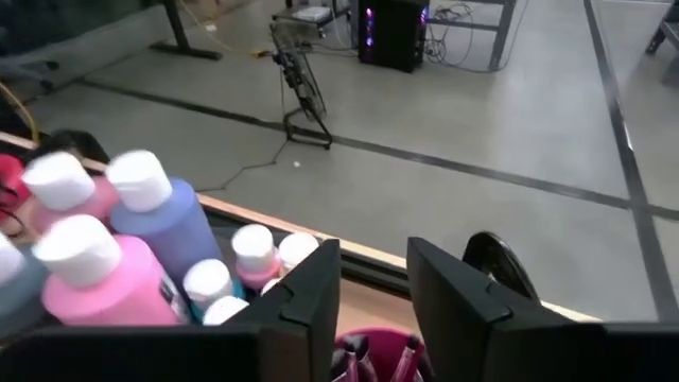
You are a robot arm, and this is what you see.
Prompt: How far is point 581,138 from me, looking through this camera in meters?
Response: Roughly 1.95 m

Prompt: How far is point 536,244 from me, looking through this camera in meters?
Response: Roughly 1.40 m

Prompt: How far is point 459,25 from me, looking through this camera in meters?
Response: Roughly 2.55 m

